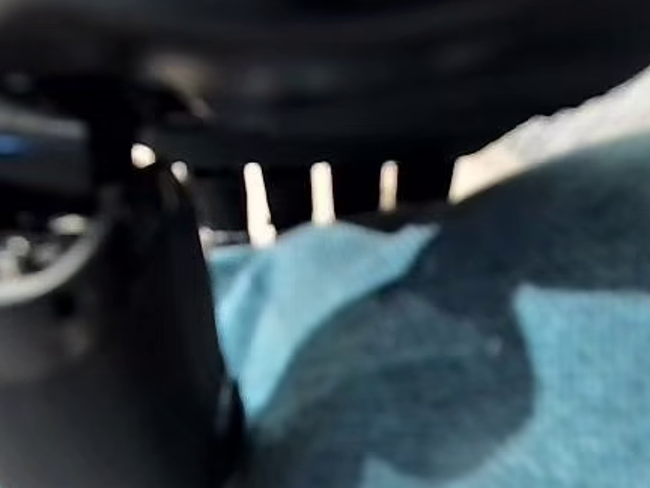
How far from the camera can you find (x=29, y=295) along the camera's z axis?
0.153 ft

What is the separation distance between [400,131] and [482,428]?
55 millimetres

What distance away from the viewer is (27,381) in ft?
0.170

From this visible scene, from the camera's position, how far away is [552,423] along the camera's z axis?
7.6cm

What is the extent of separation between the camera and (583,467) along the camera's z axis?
0.071 meters

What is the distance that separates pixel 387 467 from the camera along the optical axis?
0.280 ft

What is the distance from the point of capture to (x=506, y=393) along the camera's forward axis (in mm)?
82

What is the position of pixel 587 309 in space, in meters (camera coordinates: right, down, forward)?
(0.049, 0.012, 0.082)

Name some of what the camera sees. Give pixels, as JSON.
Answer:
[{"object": "teal cloth", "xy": [587, 430]}]

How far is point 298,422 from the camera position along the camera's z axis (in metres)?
0.085

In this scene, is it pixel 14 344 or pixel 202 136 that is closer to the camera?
pixel 14 344

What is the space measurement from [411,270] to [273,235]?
4.3cm

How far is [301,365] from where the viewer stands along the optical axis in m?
0.090

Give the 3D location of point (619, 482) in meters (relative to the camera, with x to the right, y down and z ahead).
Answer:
(0.046, 0.037, 0.068)

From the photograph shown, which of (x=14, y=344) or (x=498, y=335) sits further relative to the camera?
(x=498, y=335)

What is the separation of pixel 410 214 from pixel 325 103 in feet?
0.150

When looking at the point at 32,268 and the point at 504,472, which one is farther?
the point at 504,472

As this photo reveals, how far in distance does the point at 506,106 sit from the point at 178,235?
0.050 metres
